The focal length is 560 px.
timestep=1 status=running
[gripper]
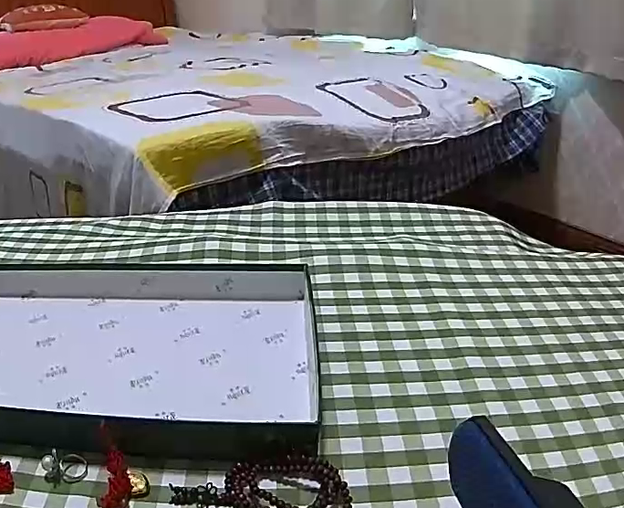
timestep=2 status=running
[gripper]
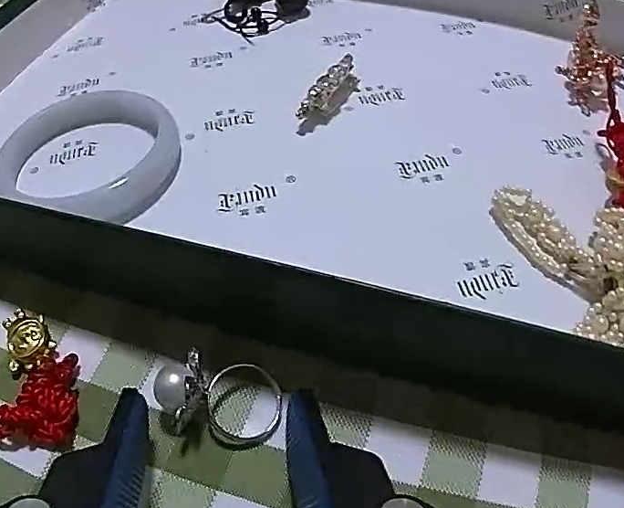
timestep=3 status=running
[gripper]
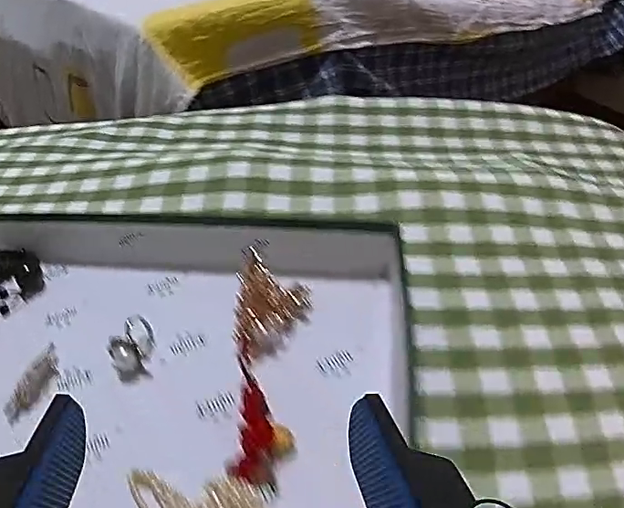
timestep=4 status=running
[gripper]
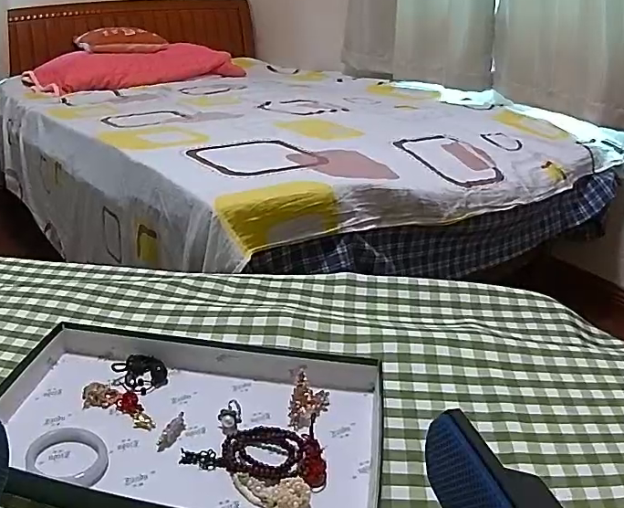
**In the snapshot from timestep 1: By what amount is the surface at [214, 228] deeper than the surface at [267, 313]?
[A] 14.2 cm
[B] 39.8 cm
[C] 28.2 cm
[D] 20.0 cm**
D

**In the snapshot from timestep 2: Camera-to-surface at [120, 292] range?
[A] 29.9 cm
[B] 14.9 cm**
B

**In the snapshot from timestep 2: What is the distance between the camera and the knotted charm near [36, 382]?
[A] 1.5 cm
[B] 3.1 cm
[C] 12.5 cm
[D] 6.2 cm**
C

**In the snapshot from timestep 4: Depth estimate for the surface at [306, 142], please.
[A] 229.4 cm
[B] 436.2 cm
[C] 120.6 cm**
C

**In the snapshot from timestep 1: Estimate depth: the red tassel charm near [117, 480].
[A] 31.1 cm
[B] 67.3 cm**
A

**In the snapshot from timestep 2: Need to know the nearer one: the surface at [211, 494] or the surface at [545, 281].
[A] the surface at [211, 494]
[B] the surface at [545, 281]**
A

